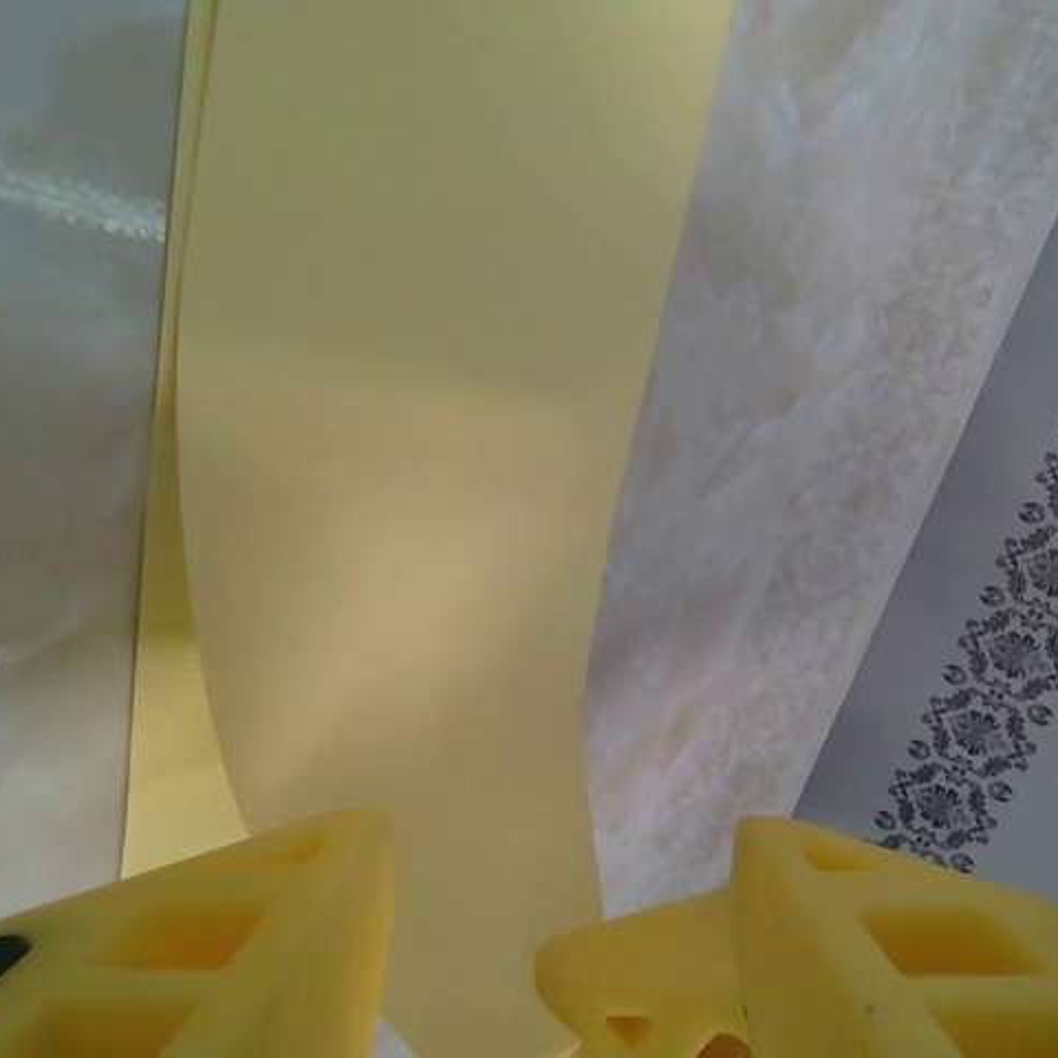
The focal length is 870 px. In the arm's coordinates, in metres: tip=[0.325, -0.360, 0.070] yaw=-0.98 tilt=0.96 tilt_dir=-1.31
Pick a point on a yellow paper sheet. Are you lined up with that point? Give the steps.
Yellow paper sheet: pixel (441, 188)
Spot straight below the gripper: (260, 640)
Error right in the image: about 0.043 m
Error up in the image: about 0.047 m
Image right, in the arm's axes = (cos(yaw), sin(yaw)) = (cos(-0.98), sin(-0.98)) = (0.557, -0.830)
Image up, in the arm's axes = (-sin(yaw), cos(yaw)) = (0.830, 0.557)
Move = error right * image right + error up * image up = 0.043 * (0.557, -0.830) + 0.047 * (0.830, 0.557) = (0.063, -0.010) m
Target = tip + move = (0.325, -0.360) + (0.063, -0.010) = (0.388, -0.370) m
Length of the move = sqrt(0.063^2 + (-0.010)^2) = 0.064 m
Lined up (within 0.02 m)? 0.064 >= 0.02, so no
